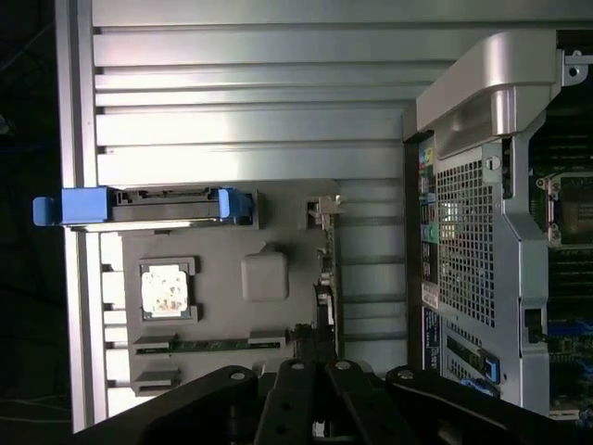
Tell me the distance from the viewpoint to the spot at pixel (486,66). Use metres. 0.211 metres, roughly.
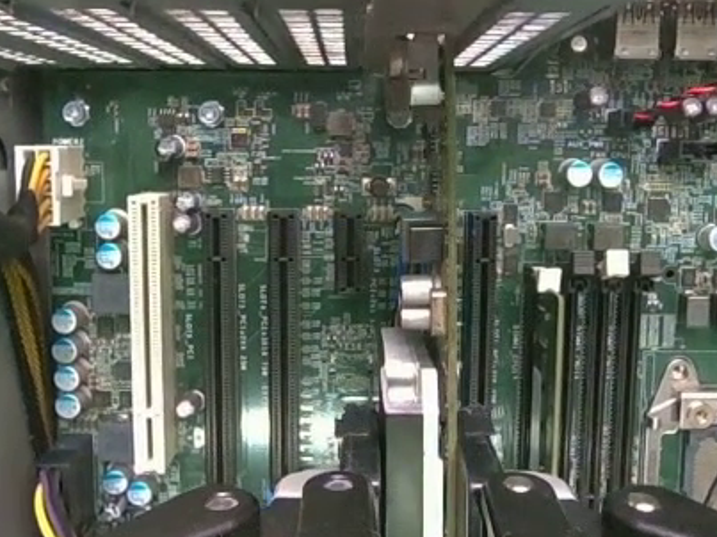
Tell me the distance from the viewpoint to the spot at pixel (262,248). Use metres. 0.223 metres, roughly.
